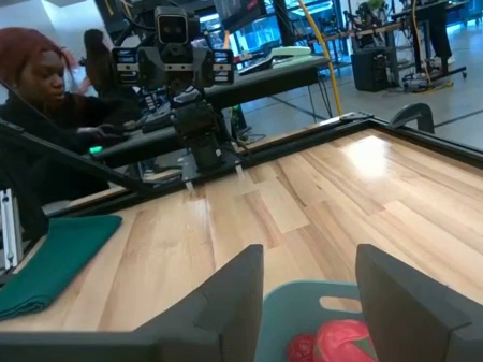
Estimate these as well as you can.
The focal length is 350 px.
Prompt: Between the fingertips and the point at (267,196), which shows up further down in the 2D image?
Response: the fingertips

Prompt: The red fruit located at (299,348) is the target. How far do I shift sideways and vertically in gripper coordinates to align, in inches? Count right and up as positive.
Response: 0.1, -5.9

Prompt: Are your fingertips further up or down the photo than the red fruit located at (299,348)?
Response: up

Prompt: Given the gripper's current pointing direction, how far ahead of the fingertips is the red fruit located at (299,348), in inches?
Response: 4.5

